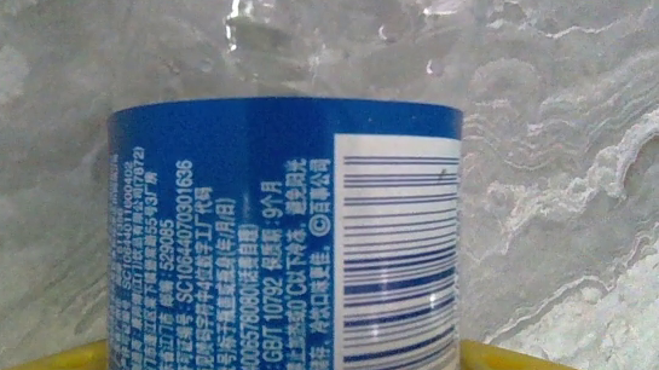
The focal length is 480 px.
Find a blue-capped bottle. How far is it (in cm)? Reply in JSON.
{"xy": [294, 29], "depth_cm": 10.9}
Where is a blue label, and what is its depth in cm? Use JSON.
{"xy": [284, 229], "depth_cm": 5.6}
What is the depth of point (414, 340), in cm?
6.2
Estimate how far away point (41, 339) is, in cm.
9.3
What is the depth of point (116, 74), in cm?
9.5
